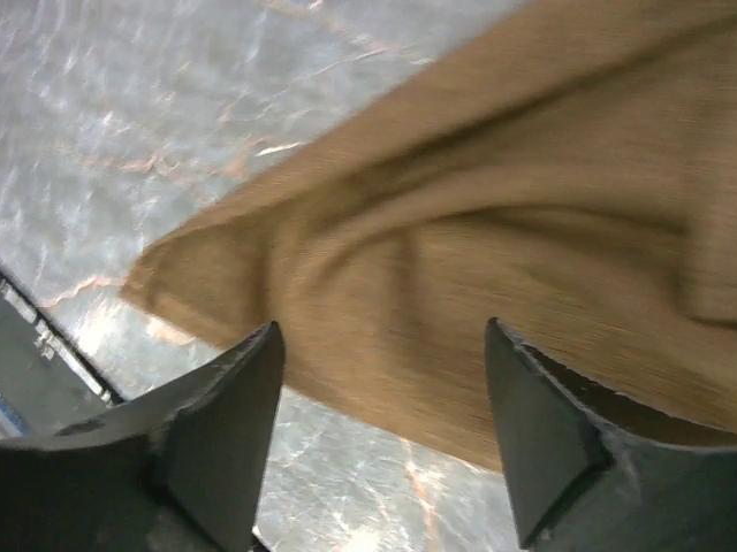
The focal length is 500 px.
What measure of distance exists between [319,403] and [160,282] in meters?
0.086

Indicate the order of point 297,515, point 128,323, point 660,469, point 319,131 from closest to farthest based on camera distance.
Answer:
point 660,469 → point 319,131 → point 297,515 → point 128,323

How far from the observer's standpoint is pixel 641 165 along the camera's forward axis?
0.171 meters

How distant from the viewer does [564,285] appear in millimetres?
184

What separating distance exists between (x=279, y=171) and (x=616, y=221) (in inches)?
5.13

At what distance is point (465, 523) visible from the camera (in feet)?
0.684

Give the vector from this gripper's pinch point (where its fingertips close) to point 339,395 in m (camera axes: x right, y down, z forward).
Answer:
(-0.017, 0.036, 0.072)

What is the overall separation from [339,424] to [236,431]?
0.412 feet

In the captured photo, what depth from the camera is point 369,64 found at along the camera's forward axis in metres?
0.201

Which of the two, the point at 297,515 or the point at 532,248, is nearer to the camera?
the point at 532,248

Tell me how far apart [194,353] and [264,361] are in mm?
135

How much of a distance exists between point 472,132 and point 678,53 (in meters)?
0.073

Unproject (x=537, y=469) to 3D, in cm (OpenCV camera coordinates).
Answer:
(3.4, 3.9, 9.7)

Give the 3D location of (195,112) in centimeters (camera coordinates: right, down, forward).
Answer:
(-7.9, -7.5, 23.1)

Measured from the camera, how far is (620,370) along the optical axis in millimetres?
180

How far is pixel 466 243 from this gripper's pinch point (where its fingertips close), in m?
0.064

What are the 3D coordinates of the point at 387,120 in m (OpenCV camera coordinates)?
(0.008, -0.060, 0.192)

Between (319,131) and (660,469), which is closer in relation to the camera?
(660,469)

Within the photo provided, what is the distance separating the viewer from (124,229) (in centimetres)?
25.3

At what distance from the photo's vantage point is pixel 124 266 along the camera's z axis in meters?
0.255

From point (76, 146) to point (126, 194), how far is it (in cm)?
3.9

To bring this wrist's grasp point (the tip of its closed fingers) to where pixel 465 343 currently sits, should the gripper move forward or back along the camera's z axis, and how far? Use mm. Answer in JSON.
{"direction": "forward", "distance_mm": 50}

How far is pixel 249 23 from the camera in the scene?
0.217 m

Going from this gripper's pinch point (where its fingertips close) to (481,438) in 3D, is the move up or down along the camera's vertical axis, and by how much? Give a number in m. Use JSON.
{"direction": "down", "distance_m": 0.049}

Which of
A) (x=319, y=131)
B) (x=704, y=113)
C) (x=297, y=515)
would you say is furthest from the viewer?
(x=297, y=515)

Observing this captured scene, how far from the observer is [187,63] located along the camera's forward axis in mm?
230
